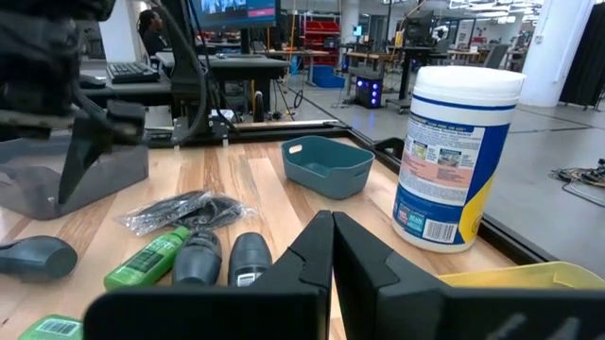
how far left-right is the yellow container at (553, 275) relative to the hand
No need to be exact. Tell me briefly.
About 0.21 m right, I think.
Move the end effector until it points at the green mini bottle at (146, 267) — how far in each direction, sideways and vertical? No need to be exact. Tell me briefly.
0.17 m left and 0.14 m down, then it's aligned.
Need depth of the yellow container at (553, 275) from the camera. No need to be exact. Tell me briefly.
The camera is 0.26 m from the yellow container at (553, 275).
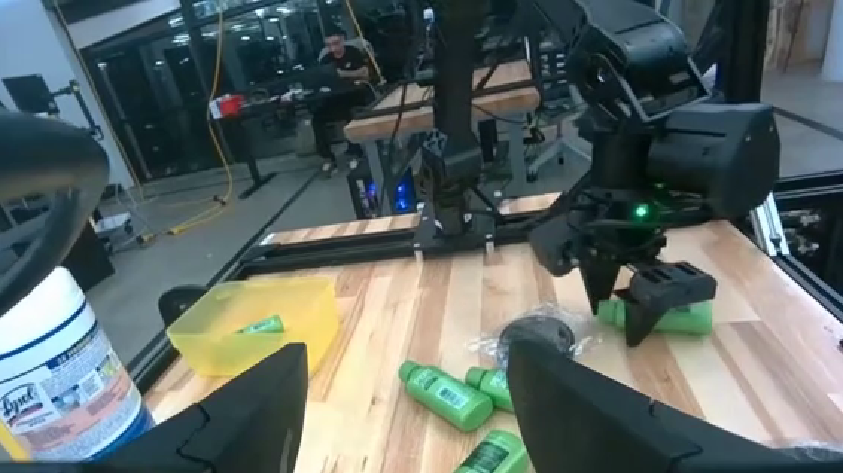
how far left-right is the bright green mini bottle at (487, 380) relative to the hand
No need to be exact. Tell me briefly.
About 0.10 m right, I think.
Need depth of the bright green mini bottle at (487, 380) from the camera. No need to be exact. Tell me briefly.
The camera is 0.44 m from the bright green mini bottle at (487, 380).
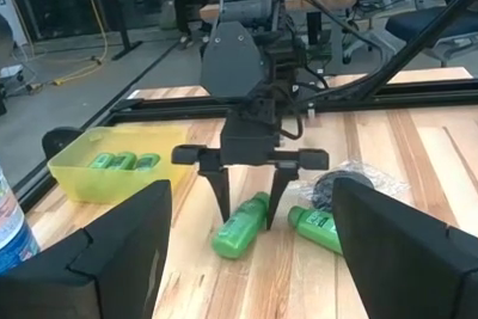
Need depth of the green mini bottle at (231, 243) from the camera. No need to be exact. Tell me briefly.
The camera is 0.42 m from the green mini bottle at (231, 243).
